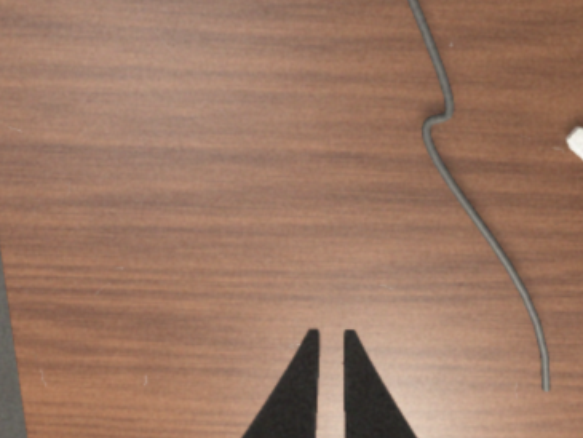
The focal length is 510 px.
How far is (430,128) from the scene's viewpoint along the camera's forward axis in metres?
0.311

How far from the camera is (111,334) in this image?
375 millimetres

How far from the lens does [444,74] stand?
299 millimetres

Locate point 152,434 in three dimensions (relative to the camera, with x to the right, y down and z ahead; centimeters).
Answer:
(-10.3, 16.1, 39.9)

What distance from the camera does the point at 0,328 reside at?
1226 millimetres

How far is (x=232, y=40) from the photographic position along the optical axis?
30.8 cm

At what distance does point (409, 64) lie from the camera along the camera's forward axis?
0.998 feet

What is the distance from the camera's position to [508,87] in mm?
304

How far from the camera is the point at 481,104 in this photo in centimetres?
30.8

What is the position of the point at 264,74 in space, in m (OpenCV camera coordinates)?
(-0.016, -0.090, 0.312)

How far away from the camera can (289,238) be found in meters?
0.344
